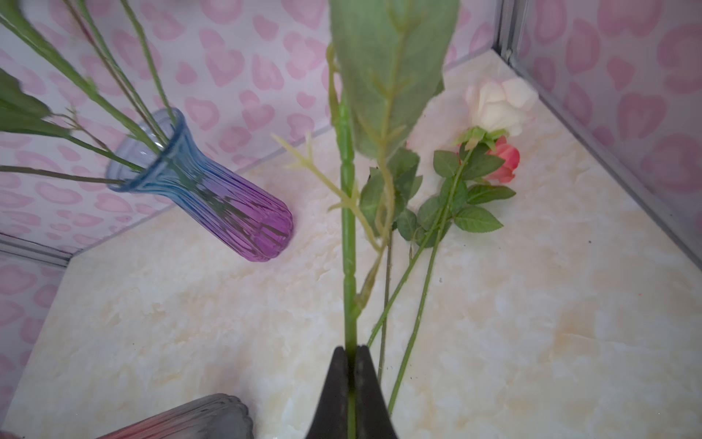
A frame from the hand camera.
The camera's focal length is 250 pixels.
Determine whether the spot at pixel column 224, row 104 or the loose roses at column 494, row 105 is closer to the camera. The loose roses at column 494, row 105.
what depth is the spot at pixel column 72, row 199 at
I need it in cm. 56.0 cm.
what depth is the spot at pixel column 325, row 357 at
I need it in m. 0.314 m.
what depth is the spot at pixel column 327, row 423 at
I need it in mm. 61 mm.
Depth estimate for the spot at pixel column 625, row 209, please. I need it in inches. 10.5 in.
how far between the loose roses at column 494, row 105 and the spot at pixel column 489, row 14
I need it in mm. 261 mm.
